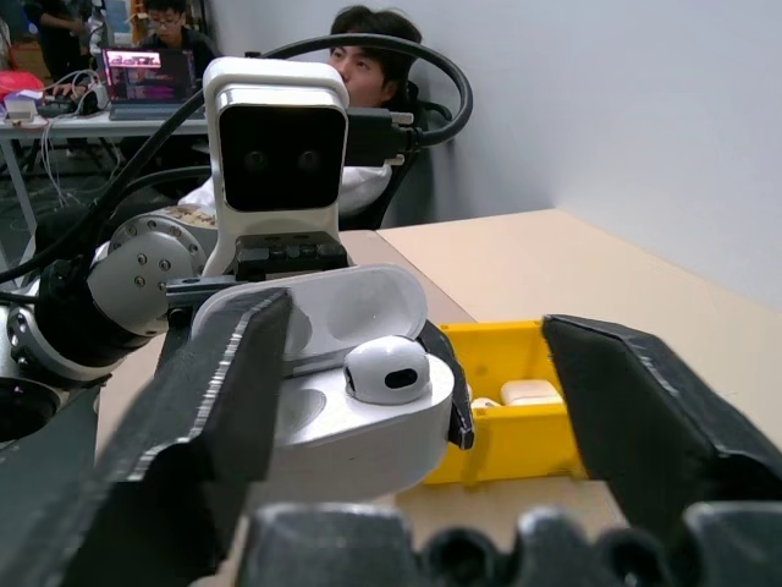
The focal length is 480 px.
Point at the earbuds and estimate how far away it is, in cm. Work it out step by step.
Position in the image: (385, 372)
Edges: (345, 370), (429, 370)
Size in pixels = 429 - 345 = 84 px
True size ≈ 1.8 cm
Distance from the camera = focal length * true size / size in pixels = 480 * 1.8 / 84 = 10.3 cm
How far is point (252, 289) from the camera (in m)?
0.117
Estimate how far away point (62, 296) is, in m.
0.245
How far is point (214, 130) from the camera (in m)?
0.153
